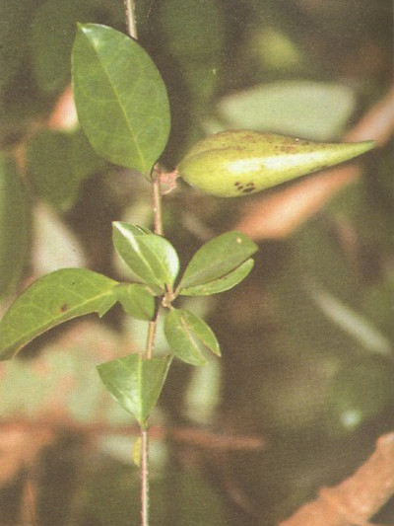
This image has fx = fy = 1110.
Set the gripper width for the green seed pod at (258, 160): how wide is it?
Roughly 1.8 centimetres.

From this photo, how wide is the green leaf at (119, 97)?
I'd put it at 2.7 centimetres.

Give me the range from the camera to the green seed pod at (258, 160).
33.7 centimetres or so.

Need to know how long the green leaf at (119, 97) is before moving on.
Maybe 4.8 centimetres.

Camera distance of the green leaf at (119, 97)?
I'd estimate 32.7 centimetres.

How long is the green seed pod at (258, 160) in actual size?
6.0 centimetres or so.

